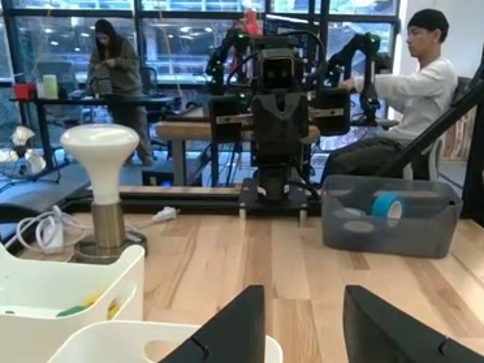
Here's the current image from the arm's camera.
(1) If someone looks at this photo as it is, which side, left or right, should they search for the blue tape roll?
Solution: Right
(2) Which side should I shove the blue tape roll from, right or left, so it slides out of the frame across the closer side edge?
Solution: Left
